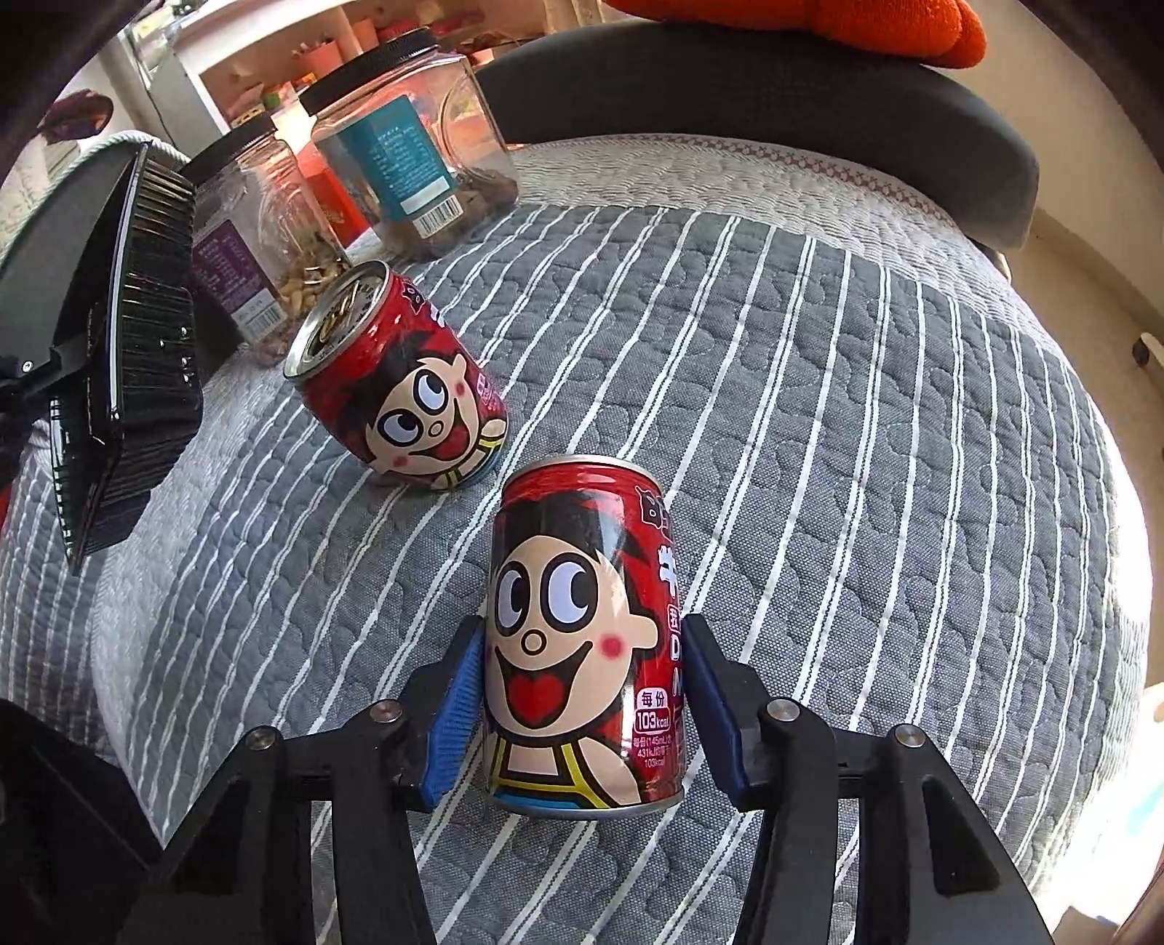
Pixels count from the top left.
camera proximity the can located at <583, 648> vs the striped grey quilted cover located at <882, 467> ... the can
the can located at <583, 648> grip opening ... 4.6 centimetres
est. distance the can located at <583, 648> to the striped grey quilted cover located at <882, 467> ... 12.9 centimetres
